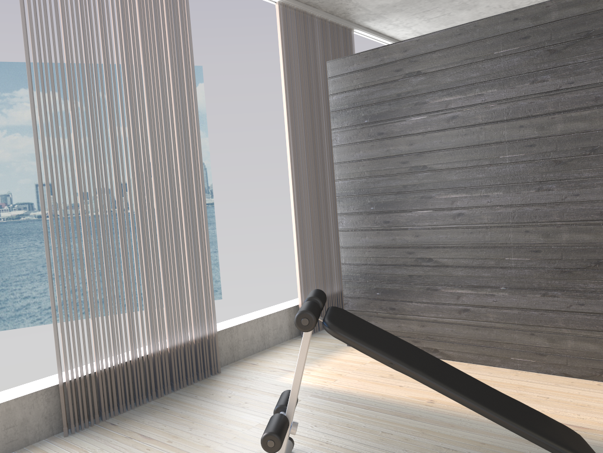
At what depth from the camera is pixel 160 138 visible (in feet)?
10.9

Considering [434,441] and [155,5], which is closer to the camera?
[434,441]

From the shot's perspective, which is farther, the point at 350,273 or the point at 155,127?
the point at 350,273

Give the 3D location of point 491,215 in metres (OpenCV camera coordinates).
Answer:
(1.17, -0.07, 3.22)

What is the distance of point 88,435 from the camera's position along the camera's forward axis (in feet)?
9.00

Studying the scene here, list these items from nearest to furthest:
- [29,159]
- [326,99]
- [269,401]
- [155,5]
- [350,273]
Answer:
[269,401] < [155,5] < [350,273] < [326,99] < [29,159]

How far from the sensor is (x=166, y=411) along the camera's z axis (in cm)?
298

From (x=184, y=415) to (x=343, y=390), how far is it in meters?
0.92

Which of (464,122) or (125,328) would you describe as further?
(464,122)

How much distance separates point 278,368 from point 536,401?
64.0 inches

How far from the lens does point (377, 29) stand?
17.1 feet

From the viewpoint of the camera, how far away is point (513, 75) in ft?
10.1

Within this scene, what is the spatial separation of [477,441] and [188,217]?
83.6 inches

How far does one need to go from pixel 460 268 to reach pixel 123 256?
2093 mm

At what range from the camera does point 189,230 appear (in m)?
3.41

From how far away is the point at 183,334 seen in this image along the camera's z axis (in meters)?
3.37

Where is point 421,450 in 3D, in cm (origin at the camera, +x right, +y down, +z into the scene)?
(53, 99, 232)

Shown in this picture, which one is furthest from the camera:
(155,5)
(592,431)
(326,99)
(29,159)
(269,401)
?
(29,159)

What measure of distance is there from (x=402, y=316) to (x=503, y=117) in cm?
148

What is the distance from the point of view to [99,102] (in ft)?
9.63

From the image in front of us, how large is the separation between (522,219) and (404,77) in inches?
47.3

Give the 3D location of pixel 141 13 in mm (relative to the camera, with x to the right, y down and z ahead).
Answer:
(-968, -1286, 3163)

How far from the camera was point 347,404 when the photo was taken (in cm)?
288
